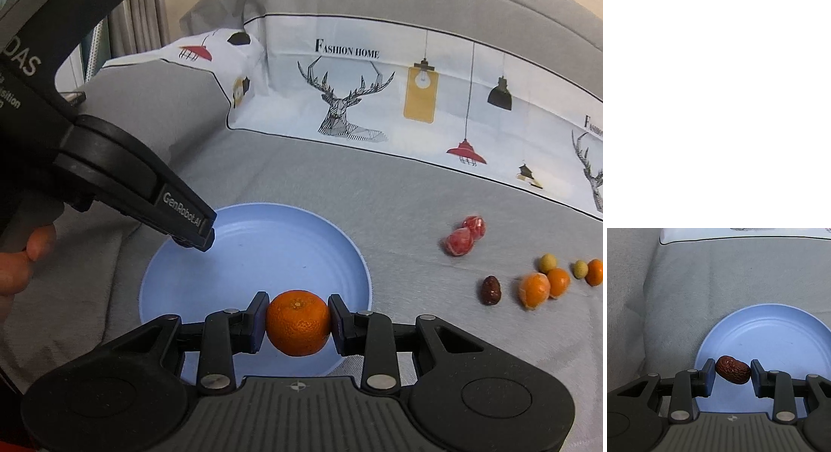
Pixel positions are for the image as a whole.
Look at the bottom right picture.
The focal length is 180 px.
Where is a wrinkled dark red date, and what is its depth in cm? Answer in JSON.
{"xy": [733, 369], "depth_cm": 14.0}
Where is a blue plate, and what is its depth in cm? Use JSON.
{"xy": [787, 327], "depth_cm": 24.2}
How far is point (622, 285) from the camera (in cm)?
17.6
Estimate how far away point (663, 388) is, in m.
0.09
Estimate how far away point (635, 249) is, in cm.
21.1
